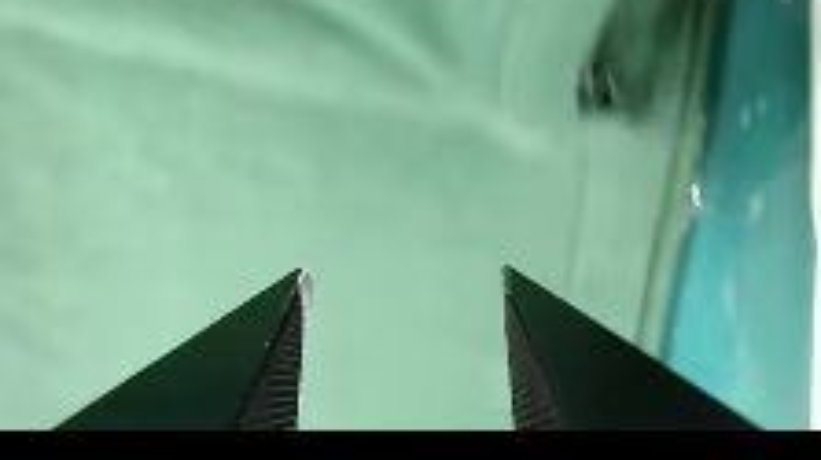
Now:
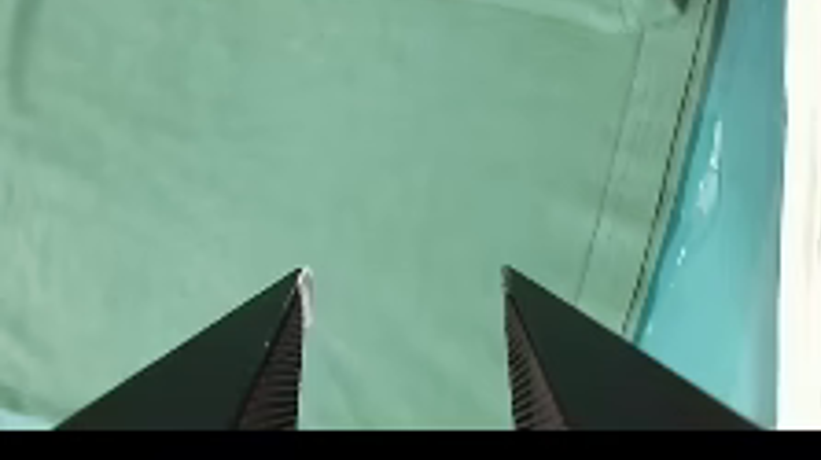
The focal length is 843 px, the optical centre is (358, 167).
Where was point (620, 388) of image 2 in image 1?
on the gripper
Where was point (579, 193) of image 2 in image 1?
hidden
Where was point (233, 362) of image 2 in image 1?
on the gripper
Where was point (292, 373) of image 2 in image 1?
on the gripper
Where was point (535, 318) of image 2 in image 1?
on the gripper
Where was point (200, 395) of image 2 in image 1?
on the gripper
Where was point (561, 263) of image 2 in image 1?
hidden
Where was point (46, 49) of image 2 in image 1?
out of view
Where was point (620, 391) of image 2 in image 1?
on the gripper
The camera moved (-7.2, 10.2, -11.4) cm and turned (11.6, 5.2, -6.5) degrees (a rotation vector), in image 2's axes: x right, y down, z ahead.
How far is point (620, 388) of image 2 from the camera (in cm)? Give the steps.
Match in image 1: it moves with the camera, so can't triangulate
Depth by eye ≈ 11.2 cm
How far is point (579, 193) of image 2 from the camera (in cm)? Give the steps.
Match in image 1: hidden, so can't triangulate
Depth by eye ≈ 37.9 cm
